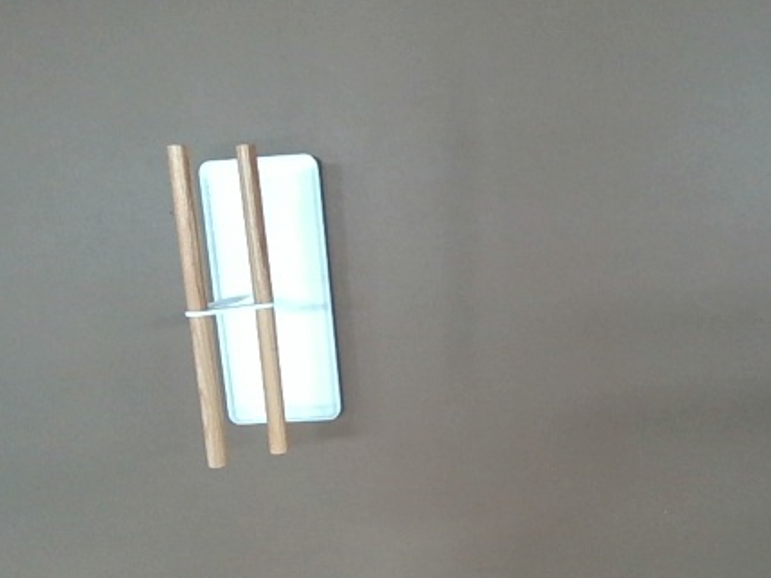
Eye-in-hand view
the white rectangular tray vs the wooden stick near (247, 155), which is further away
My answer is the white rectangular tray.

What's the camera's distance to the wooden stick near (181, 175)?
19.5 inches or so.

